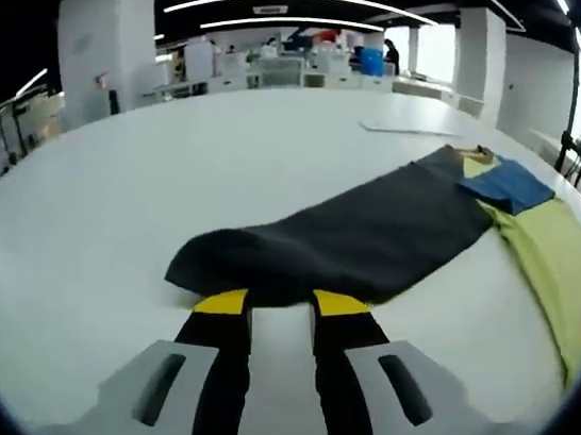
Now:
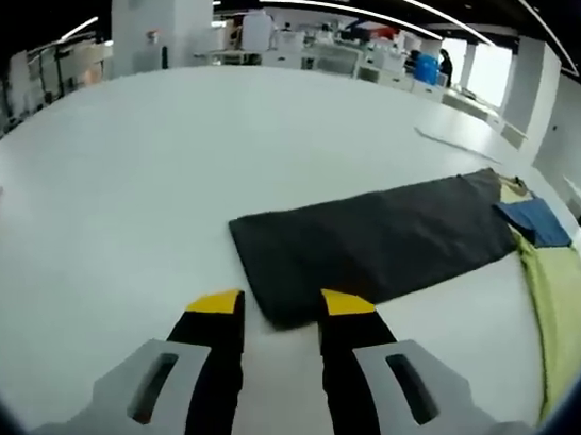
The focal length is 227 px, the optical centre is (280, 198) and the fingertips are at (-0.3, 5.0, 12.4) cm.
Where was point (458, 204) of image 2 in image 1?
[417, 193]
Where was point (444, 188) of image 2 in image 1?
[399, 180]
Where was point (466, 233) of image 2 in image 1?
[432, 224]
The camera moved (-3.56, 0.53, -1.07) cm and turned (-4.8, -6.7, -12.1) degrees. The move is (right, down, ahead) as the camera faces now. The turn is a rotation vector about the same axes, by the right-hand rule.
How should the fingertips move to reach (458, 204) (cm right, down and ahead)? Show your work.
Same point in image 1: (417, 193)
Lens distortion: too large to triangulate
Estimated depth ≈ 20.7 cm
Right of the camera ≈ 20.9 cm
Down from the camera ≈ 0.8 cm
From the fingertips = (right, down, depth) − fingertips = (20.9, 0.8, 20.7) − (-0.3, 5.0, 12.4) = (21.2, -4.2, 8.3) cm
Would closing now pinch that exact spot? no
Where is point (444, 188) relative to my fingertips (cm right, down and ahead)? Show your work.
Same point in image 1: (399, 180)
Lens distortion: too large to triangulate
Estimated depth ≈ 22.7 cm
Right of the camera ≈ 20.2 cm
Down from the camera ≈ -1.2 cm
From the fingertips = (right, down, depth) − fingertips = (20.2, -1.2, 22.7) − (-0.3, 5.0, 12.4) = (20.5, -6.2, 10.3) cm
Would closing now pinch that exact spot? no
